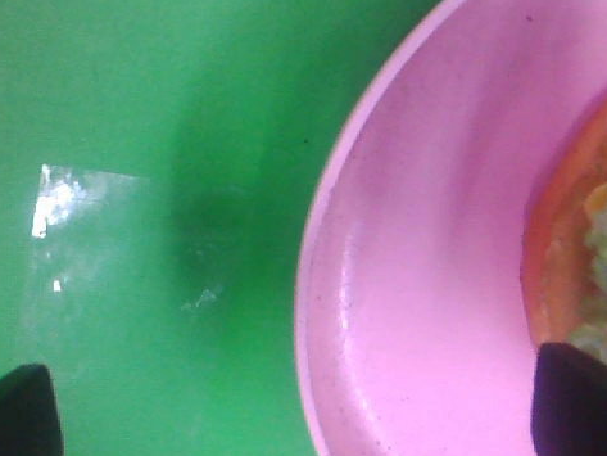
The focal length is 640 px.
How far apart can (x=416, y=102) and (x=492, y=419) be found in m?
0.10

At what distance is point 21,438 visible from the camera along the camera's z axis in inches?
4.02

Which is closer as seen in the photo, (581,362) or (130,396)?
(581,362)

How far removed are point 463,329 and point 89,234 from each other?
0.356ft

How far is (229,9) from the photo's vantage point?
15.9cm

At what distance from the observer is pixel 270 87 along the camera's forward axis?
0.17 m

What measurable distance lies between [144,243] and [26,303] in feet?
0.12

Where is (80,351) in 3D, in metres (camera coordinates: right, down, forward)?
(-0.063, 0.035, 0.180)

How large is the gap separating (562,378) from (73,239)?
0.409 ft

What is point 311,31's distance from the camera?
0.16 meters

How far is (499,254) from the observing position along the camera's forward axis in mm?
182

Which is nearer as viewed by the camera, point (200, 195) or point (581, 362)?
point (581, 362)

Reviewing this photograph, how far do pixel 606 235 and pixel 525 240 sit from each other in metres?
0.04

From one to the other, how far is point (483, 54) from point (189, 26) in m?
0.07

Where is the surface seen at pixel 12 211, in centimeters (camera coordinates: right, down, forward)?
(-7.7, -0.4, 16.8)

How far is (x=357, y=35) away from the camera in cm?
16.6

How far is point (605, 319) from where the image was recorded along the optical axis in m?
0.14

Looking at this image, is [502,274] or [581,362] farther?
[502,274]

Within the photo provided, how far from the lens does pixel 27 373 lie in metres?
0.11

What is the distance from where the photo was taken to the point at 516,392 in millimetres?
193

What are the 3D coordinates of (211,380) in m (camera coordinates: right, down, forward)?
(-0.027, 0.045, 0.187)
